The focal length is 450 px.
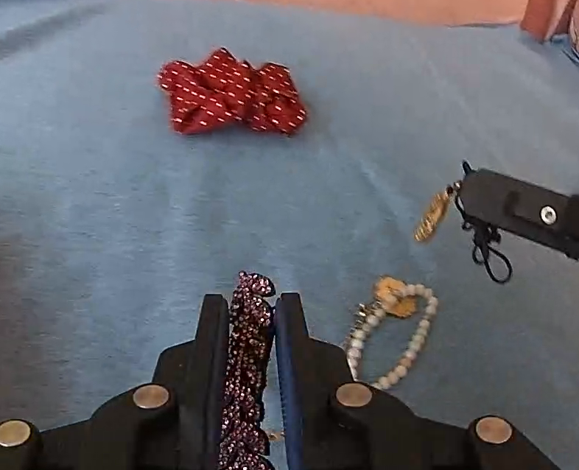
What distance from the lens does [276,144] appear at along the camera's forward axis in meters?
0.30

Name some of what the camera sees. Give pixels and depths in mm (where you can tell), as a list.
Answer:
- white bead bracelet [393, 333]
- gold pendant [434, 215]
- red dotted scrunchie [231, 101]: 271 mm
- blue sheet [36, 112]: 260 mm

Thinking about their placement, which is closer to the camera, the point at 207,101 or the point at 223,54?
the point at 207,101

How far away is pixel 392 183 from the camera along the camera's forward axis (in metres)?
0.30

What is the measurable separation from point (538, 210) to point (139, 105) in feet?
0.84

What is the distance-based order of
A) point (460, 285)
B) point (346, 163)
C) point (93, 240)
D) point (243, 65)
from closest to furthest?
1. point (93, 240)
2. point (460, 285)
3. point (243, 65)
4. point (346, 163)

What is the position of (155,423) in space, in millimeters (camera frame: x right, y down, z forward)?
(-24, 35, 75)

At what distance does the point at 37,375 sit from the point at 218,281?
0.319 feet

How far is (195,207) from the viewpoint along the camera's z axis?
0.805ft

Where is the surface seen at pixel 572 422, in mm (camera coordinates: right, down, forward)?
(163, 111, 207)

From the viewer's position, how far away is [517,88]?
18.65 inches

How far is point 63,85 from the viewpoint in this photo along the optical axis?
285 mm

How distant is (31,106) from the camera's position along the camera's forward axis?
262 millimetres

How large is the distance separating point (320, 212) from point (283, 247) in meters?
0.04

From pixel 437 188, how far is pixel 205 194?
0.541 ft

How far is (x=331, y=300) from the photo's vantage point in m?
0.23

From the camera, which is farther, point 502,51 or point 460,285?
point 502,51

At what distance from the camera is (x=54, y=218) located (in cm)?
21.5
